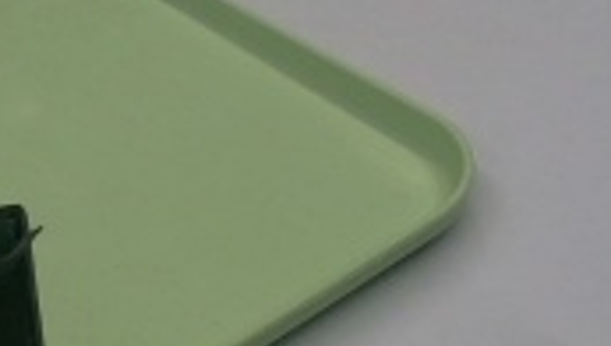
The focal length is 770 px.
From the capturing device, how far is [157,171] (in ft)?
0.792

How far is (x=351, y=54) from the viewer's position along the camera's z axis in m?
0.306

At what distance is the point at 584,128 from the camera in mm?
257

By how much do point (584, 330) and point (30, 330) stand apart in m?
0.146

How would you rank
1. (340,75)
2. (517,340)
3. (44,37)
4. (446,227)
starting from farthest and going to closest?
(44,37) > (340,75) > (446,227) > (517,340)

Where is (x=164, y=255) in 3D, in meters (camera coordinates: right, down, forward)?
(-0.038, 0.023, 0.212)

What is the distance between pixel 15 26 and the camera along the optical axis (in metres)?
0.328

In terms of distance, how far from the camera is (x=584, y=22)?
1.043 feet

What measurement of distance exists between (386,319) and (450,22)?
0.555ft

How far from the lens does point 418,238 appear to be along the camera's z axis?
0.203 m

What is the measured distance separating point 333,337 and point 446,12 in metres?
0.188

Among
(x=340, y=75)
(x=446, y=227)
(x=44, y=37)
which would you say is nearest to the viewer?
(x=446, y=227)

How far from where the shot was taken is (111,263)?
0.689 ft

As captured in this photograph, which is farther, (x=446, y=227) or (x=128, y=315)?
(x=446, y=227)

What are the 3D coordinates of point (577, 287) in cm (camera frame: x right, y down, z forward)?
(7.2, 3.0, 20.0)

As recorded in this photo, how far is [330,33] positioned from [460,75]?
6.2 cm

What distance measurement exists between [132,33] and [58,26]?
34 millimetres

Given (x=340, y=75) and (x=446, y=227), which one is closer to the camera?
(x=446, y=227)

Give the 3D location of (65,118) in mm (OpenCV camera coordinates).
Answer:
(-83, -19, 268)

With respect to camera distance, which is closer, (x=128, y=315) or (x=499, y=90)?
(x=128, y=315)

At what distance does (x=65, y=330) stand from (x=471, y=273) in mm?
106

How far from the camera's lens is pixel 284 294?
0.651 feet

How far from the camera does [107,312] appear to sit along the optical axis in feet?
0.644
